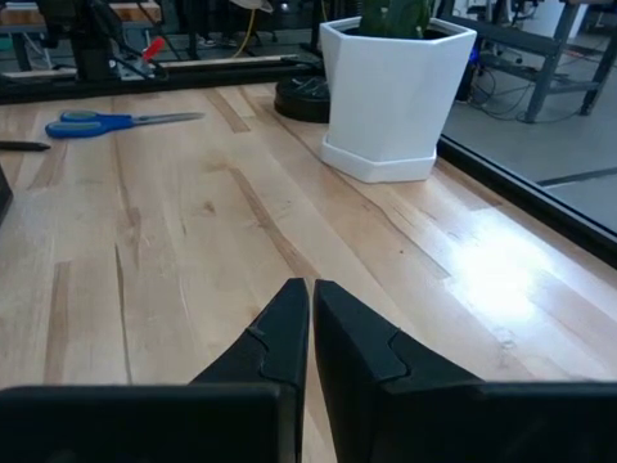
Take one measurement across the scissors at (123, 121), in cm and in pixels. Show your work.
True size ≈ 18.2 cm
Edge pixels: (46, 125), (195, 118)
Size in pixels = √((195 − 46)² + (125 − 118)²) = 149 px
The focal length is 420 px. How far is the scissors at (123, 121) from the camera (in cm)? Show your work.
Distance from the camera = focal length × true size / size in pixels = 420 × 18.2 / 149 = 51.3 cm
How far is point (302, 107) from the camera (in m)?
0.556
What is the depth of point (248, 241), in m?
0.337
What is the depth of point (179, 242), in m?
0.335
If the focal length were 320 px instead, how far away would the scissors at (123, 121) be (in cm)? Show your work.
Distance from the camera = focal length × true size / size in pixels = 320 × 18.2 / 149 = 39.1 cm
